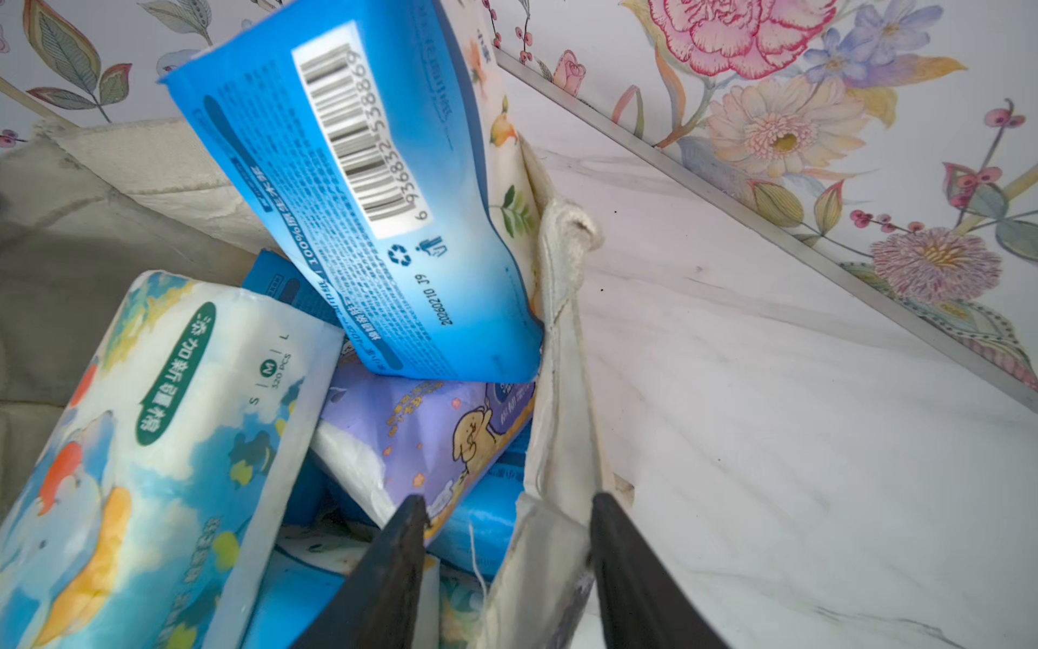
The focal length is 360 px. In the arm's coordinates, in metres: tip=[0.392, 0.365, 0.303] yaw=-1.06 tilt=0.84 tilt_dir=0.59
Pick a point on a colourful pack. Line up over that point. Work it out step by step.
Colourful pack: pixel (142, 523)
Spot straight below the gripper: (531, 477)
Gap right in the picture ≈ -0.112 m
Gap up in the picture ≈ -0.006 m
Picture right, in the arm's axes = (cos(yaw), sin(yaw)) = (cos(-1.06), sin(-1.06)) = (0.489, -0.872)
Picture up, in the arm's axes = (-sin(yaw), cos(yaw)) = (0.872, 0.489)
Move = gap right * picture right + gap up * picture up = -0.112 * (0.489, -0.872) + (-0.006) * (0.872, 0.489) = (-0.060, 0.095) m
New position = tip + move = (0.392, 0.365) + (-0.060, 0.095) = (0.332, 0.460) m
Length of the move = sqrt((-0.060)^2 + 0.095^2) = 0.112 m
Lined up before the move (within 0.02 m)? 0.112 >= 0.02, so no
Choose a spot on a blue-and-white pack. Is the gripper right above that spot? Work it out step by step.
Blue-and-white pack: pixel (347, 109)
Spot straight below the gripper: (531, 477)
Gap right in the picture ≈ -0.037 m
Gap up in the picture ≈ 0.087 m
Picture right, in the arm's axes = (cos(yaw), sin(yaw)) = (cos(-1.06), sin(-1.06)) = (0.489, -0.872)
Picture up, in the arm's axes = (-sin(yaw), cos(yaw)) = (0.872, 0.489)
Move = gap right * picture right + gap up * picture up = -0.037 * (0.489, -0.872) + 0.087 * (0.872, 0.489) = (0.058, 0.075) m
New position = tip + move = (0.392, 0.365) + (0.058, 0.075) = (0.450, 0.440) m
Length of the move = sqrt(0.058^2 + 0.075^2) = 0.095 m
Lined up (within 0.02 m)? 0.095 >= 0.02, so no
